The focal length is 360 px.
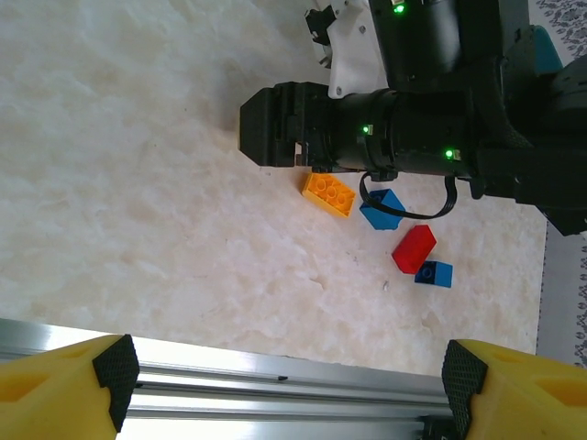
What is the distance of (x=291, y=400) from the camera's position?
1.234 feet

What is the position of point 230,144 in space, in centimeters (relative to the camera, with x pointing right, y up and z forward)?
(-5.4, 7.5, 34.5)

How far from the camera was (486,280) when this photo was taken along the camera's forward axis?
0.602 m

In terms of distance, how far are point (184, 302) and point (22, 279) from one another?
0.119 metres

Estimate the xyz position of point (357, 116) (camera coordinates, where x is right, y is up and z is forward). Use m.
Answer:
(0.048, 0.073, 0.248)

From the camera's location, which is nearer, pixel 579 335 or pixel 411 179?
pixel 411 179

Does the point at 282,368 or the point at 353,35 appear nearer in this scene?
the point at 353,35

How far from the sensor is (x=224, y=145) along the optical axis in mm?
341

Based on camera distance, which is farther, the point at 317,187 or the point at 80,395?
the point at 317,187

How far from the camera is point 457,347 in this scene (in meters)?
0.087

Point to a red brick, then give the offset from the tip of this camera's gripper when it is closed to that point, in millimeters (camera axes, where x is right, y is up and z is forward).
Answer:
[414, 247], offset (162, 2, 368)

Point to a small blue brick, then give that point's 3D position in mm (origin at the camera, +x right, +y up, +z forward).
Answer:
[432,273], at (192, -67, 478)

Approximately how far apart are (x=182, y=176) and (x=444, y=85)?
22.0cm

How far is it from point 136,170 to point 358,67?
19.5 centimetres

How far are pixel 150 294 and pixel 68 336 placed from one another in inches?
2.55

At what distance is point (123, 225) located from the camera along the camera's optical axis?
0.948ft

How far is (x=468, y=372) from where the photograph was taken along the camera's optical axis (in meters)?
0.083

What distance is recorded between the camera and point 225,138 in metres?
0.342

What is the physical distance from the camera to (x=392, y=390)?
18.37 inches
